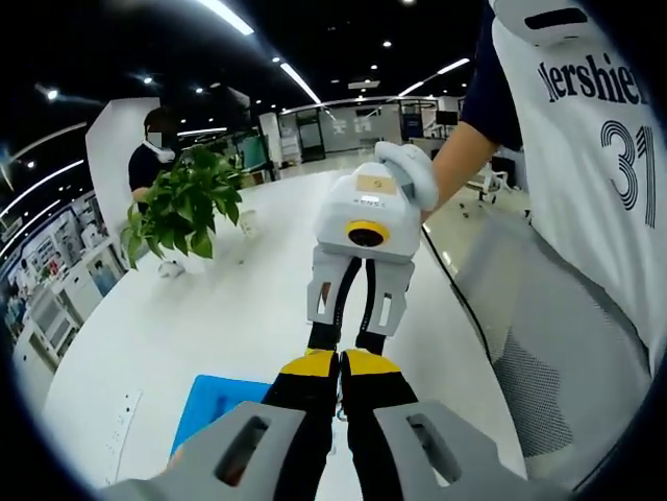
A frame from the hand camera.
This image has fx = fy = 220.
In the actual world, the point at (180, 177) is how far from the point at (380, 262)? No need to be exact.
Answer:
534 mm
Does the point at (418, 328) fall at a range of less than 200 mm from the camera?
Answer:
no
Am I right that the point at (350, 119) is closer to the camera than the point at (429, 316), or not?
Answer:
no
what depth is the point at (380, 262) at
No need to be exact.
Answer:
177 mm
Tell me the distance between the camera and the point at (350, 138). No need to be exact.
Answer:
5692 mm
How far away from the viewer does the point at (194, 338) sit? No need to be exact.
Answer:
336 mm
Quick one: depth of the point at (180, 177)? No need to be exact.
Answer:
428 mm
